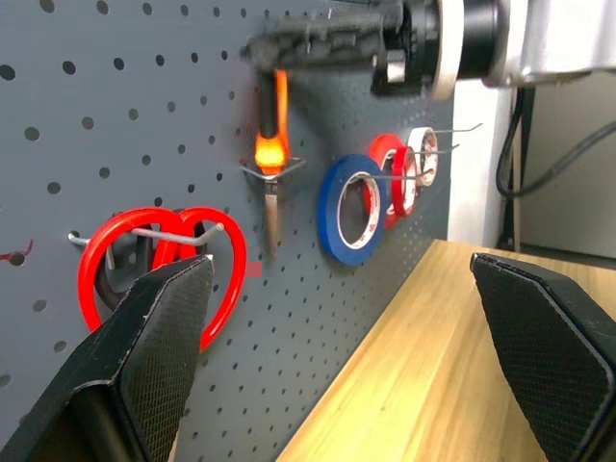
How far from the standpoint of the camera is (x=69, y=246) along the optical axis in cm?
17.6

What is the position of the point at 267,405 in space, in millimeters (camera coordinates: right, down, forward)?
(-36, 154, 338)

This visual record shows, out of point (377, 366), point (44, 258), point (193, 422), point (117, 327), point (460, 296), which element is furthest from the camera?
point (460, 296)

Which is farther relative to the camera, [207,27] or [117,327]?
[207,27]

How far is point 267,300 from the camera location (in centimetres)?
30.7

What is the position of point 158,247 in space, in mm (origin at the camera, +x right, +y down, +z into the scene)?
(-71, 6, 179)

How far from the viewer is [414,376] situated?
0.419 m

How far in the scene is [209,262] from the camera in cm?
10.2

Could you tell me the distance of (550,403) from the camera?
2.80 inches

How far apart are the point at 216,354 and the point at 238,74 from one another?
7.57 inches

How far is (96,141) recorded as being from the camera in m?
0.177

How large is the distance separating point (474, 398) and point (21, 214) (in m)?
0.414

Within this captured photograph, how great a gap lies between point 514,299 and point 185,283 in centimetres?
7.5

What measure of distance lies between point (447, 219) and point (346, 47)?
1.989 feet

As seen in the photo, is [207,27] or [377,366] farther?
[377,366]

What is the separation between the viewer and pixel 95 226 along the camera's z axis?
184 mm

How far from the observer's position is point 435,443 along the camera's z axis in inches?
13.60
